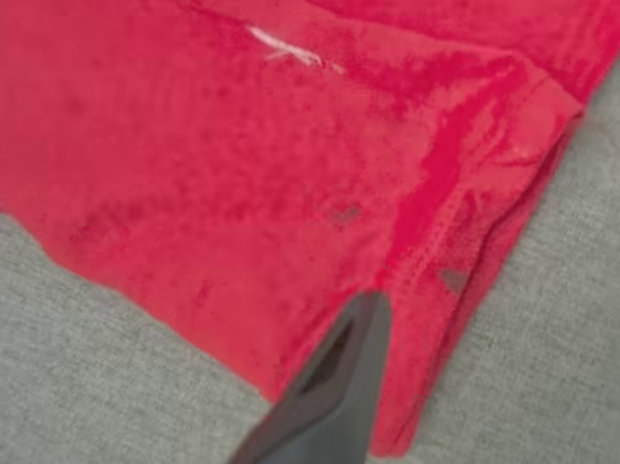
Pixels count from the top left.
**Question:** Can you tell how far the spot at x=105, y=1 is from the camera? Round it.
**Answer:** around 20 centimeters

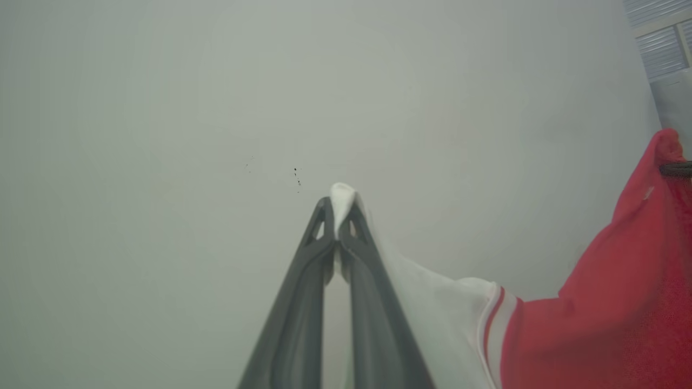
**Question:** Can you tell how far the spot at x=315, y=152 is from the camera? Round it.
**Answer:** around 53 centimeters

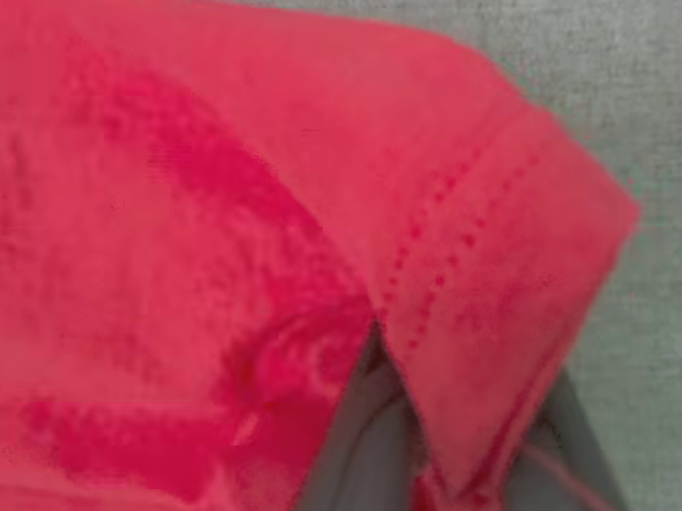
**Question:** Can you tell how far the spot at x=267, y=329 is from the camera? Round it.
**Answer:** around 13 centimeters

